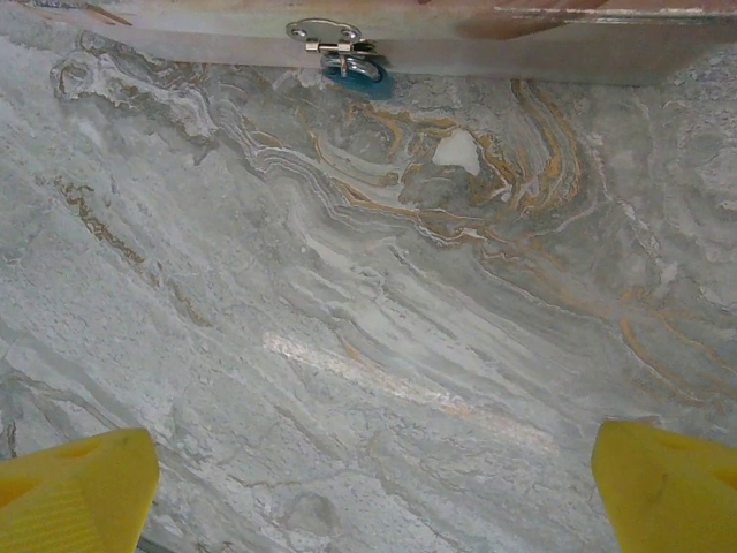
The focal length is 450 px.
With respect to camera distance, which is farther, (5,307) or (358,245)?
(5,307)

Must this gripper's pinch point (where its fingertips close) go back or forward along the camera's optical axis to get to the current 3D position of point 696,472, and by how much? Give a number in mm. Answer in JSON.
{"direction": "back", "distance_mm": 25}

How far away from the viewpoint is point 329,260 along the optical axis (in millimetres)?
228

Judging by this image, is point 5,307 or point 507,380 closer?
point 507,380

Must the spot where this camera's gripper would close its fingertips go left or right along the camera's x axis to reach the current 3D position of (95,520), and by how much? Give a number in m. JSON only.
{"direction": "left", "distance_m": 0.048}

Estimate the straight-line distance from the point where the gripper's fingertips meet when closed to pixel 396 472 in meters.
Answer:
0.168

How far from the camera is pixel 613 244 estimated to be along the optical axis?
0.195 m

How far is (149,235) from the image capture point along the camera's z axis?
251 mm

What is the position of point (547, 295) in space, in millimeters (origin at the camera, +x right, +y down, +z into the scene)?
(82, 8, 206)

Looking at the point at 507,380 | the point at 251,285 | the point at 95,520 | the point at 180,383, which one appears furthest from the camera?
the point at 180,383

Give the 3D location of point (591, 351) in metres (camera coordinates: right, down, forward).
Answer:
(0.102, 0.035, 0.207)

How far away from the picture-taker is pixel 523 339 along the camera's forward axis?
21.3 centimetres

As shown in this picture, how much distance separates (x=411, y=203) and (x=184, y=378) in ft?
0.557

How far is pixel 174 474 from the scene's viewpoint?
284 millimetres

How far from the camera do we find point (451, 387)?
8.92 inches

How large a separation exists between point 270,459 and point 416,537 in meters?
0.094

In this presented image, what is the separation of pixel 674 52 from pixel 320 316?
17.8 cm

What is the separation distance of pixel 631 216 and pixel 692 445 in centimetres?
13.7

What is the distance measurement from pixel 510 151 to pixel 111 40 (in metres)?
0.212

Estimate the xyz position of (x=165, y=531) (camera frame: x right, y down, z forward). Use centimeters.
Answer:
(-13.7, 17.0, 29.7)

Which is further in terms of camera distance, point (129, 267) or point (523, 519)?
point (129, 267)

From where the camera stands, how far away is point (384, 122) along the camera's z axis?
0.208 metres

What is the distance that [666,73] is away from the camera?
158mm

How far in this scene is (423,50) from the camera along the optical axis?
0.146 meters

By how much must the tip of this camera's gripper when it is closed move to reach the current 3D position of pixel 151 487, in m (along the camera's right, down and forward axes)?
(-0.047, 0.009, 0.001)

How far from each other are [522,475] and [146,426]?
225 millimetres

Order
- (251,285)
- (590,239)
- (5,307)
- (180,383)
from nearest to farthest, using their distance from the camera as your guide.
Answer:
1. (590,239)
2. (251,285)
3. (180,383)
4. (5,307)
